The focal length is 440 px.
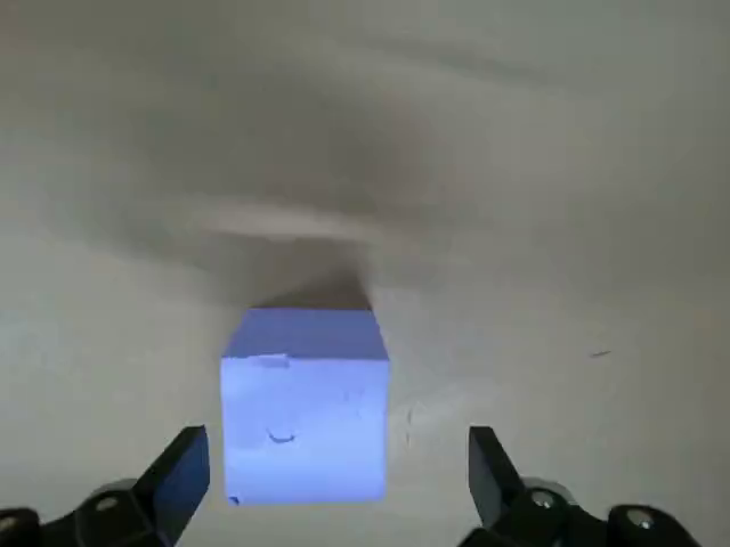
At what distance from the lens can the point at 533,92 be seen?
0.197 metres

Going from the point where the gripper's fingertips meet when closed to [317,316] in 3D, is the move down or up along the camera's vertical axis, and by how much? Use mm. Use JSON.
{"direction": "up", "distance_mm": 36}

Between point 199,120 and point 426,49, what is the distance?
102mm

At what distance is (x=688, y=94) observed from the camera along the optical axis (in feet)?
0.664

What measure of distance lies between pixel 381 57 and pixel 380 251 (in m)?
0.084

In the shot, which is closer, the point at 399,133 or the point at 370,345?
the point at 370,345

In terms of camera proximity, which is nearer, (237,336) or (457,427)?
(237,336)

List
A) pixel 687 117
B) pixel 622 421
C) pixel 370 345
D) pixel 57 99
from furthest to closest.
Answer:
pixel 622 421 > pixel 687 117 > pixel 57 99 > pixel 370 345

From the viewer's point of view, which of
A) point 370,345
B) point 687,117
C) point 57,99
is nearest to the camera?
point 370,345

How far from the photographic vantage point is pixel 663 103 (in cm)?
20.2

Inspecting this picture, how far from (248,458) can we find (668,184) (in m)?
0.222

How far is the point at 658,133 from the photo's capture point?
0.205 metres

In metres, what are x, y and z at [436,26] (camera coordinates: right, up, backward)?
(0.030, 0.107, -0.188)

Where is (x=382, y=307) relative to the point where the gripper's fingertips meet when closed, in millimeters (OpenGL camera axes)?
(16, 39, -56)

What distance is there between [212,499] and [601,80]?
0.278 meters

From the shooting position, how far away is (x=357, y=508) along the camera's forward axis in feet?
0.771

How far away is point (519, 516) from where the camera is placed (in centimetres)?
9.1

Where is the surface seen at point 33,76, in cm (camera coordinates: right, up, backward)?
(-13.6, 8.1, -18.0)

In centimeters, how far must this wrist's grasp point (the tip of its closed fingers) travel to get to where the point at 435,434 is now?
9.0

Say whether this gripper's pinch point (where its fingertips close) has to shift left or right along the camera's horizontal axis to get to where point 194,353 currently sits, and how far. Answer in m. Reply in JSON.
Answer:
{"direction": "left", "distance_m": 0.073}

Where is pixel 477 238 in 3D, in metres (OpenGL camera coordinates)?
(0.052, 0.017, -0.209)

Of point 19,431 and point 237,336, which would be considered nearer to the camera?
point 237,336

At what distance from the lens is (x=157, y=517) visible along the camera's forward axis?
11.0 centimetres

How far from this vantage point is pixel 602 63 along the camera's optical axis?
0.197 metres

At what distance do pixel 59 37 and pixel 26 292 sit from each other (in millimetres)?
110

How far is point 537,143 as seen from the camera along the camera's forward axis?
0.202 m

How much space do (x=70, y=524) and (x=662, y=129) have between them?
260 millimetres
